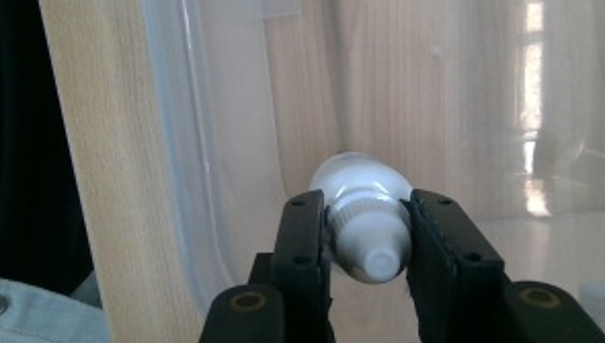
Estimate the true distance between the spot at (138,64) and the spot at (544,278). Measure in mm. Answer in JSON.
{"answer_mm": 197}
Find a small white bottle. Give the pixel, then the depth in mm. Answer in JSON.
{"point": [364, 218], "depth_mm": 95}
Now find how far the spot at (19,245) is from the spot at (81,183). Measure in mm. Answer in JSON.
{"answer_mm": 61}
